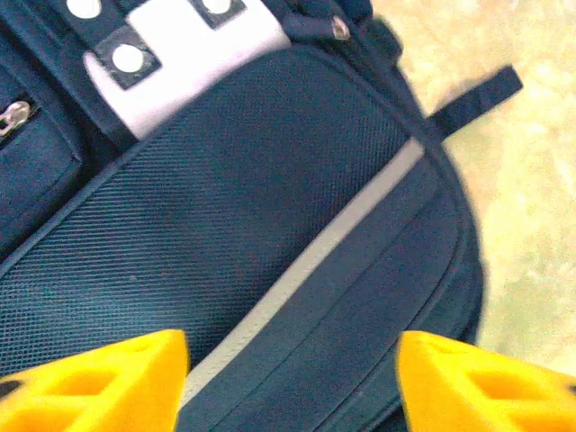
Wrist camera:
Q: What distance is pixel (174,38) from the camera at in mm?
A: Pixel (174,38) appears at a camera distance of 192 millimeters.
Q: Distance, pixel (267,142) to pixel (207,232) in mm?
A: distance from pixel (267,142) to pixel (207,232) is roughly 57 millimeters
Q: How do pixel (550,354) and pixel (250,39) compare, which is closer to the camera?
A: Looking at pixel (550,354) and pixel (250,39), what sits nearer the lens is pixel (250,39).
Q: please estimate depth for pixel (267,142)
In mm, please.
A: Measured from the camera, pixel (267,142) is 188 millimeters away.
